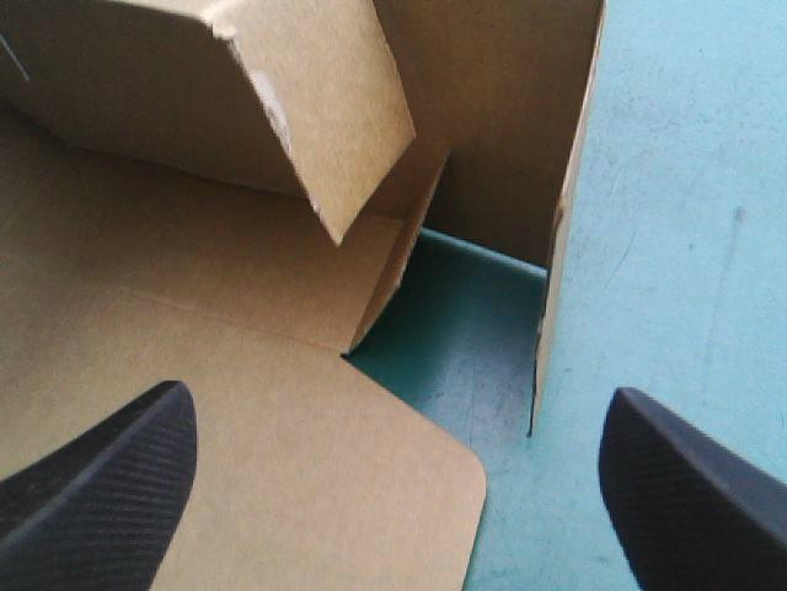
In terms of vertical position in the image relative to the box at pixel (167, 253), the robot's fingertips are further down.
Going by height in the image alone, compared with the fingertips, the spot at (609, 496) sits lower.
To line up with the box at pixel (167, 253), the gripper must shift left.
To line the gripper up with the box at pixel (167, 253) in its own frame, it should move 0.147 m left and 0.058 m down.
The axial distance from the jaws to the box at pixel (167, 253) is 0.267 m.
